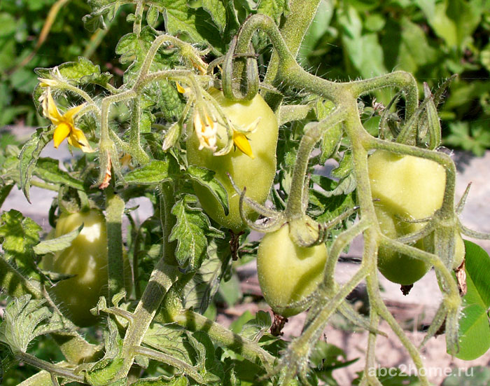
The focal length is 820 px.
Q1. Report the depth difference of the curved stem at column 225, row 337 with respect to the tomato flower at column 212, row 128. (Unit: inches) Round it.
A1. With the tomato flower at column 212, row 128 set to zero depth, the curved stem at column 225, row 337 sits at 3 inches.

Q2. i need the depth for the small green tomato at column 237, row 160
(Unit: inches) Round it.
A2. The range from the camera to the small green tomato at column 237, row 160 is 13 inches.

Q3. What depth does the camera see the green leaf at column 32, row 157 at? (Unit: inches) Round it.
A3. Relative to the camera, the green leaf at column 32, row 157 sits at a depth of 14 inches.

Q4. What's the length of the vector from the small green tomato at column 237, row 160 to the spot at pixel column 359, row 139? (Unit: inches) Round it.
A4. Straight-line distance, the small green tomato at column 237, row 160 to the spot at pixel column 359, row 139: 2 inches.

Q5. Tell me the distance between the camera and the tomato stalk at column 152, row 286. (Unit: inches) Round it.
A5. From the viewpoint of this photo, the tomato stalk at column 152, row 286 is 15 inches away.

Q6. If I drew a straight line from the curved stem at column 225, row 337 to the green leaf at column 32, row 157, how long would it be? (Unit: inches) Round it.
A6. The vector from the curved stem at column 225, row 337 to the green leaf at column 32, row 157 has a length of 5 inches.

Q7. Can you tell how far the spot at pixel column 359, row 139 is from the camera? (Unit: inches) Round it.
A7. From the lens, the spot at pixel column 359, row 139 is about 13 inches away.

